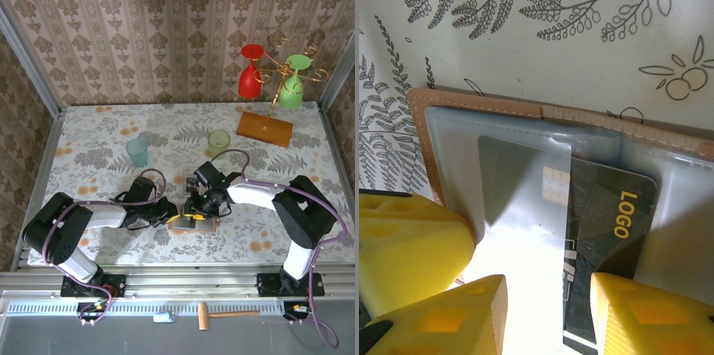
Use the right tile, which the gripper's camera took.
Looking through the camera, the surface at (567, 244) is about 0.096 m away.
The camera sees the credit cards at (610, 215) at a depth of 0.082 m.
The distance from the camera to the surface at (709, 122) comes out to 0.064 m.
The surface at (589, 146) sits 0.076 m from the camera.
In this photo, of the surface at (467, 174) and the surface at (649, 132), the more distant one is the surface at (467, 174).
